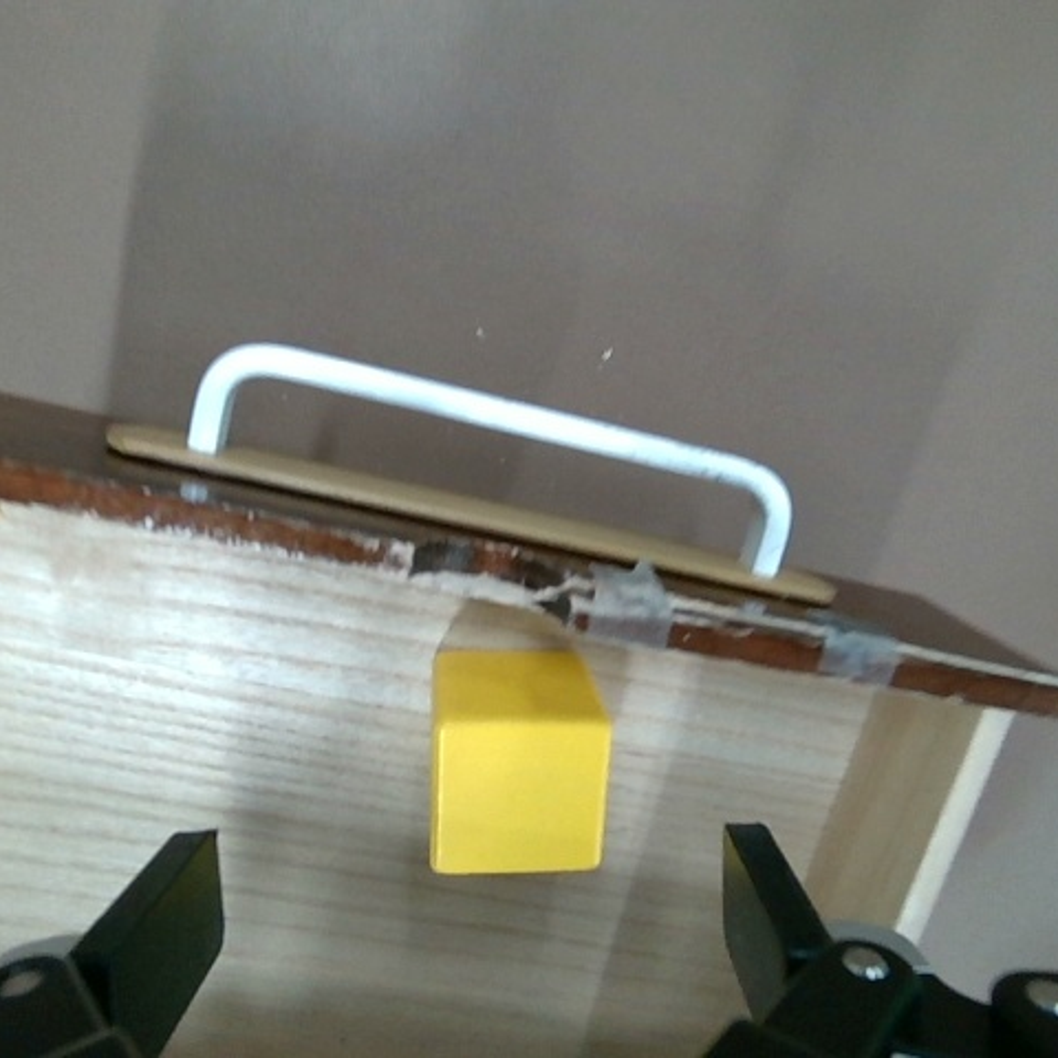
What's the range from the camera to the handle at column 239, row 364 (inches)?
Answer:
Around 8.4 in.
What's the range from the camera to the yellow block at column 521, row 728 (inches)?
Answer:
Around 8.8 in.
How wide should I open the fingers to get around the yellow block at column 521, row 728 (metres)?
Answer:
Around 0.046 m across.
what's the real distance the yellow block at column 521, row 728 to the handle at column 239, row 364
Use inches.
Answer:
Straight line: 4.6 in.
